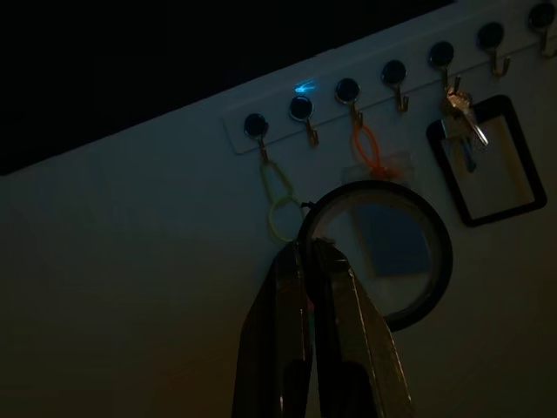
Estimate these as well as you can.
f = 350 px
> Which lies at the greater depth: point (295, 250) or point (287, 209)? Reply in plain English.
Point (287, 209) is farther.
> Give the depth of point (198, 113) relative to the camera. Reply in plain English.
About 28.7 centimeters.
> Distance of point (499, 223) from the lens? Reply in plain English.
Maybe 29.5 centimeters.
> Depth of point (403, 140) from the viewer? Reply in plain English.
28.6 centimeters from the camera.
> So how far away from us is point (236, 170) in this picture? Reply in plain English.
The depth is 29.1 centimeters.
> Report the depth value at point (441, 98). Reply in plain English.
Roughly 28.4 centimeters from the viewpoint.
